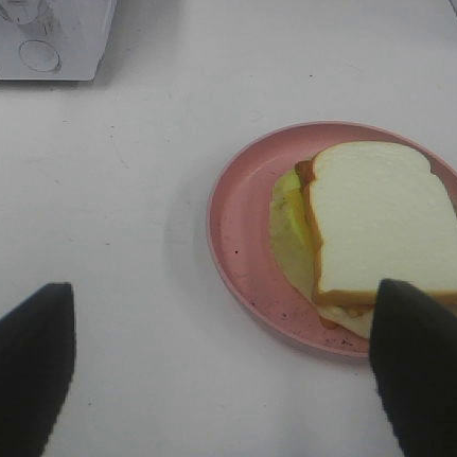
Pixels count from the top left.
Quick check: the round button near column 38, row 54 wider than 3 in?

No.

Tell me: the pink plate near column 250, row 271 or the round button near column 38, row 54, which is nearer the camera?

pink plate

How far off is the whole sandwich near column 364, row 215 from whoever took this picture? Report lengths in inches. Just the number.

14

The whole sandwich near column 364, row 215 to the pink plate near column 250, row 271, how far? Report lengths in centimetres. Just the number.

9

